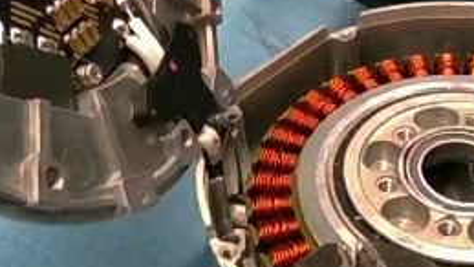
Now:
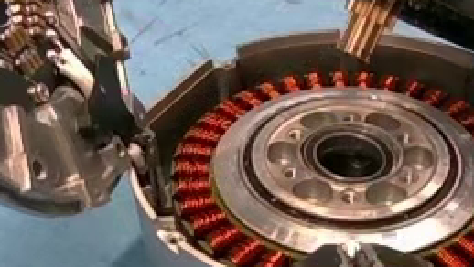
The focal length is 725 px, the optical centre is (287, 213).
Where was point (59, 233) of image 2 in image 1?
[101, 235]
